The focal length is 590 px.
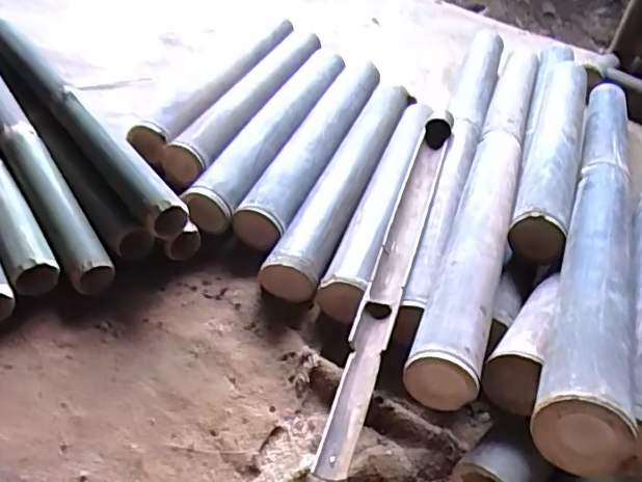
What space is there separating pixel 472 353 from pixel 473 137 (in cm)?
52.3

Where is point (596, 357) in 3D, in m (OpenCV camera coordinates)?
(0.222, 0.094, 0.478)

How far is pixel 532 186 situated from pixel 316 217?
0.303m

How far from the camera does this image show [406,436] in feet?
2.167

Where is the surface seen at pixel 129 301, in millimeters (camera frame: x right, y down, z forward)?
(-248, 79, 768)

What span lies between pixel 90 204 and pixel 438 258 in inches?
18.68

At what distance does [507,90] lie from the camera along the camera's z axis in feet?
3.899

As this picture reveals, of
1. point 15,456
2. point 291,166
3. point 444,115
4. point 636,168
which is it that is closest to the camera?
point 15,456

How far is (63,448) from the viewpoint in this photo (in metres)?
0.619

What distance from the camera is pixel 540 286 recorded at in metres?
0.728

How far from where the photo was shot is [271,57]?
118.2 cm

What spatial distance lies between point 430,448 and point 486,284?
19.1cm

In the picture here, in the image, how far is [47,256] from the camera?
2.393 ft

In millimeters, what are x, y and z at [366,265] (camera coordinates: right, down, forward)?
(58, 31, 760)

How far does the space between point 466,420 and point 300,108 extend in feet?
1.966

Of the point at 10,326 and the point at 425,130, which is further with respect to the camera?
the point at 425,130

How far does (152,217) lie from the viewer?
75.9 centimetres

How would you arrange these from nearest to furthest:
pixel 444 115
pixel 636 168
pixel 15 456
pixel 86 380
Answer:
pixel 15 456 < pixel 86 380 < pixel 444 115 < pixel 636 168

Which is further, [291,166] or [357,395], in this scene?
[291,166]

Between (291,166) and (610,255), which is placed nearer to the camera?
(610,255)

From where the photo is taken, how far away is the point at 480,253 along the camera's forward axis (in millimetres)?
702

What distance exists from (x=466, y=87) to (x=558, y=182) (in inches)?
16.58

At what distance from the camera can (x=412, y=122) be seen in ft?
3.407
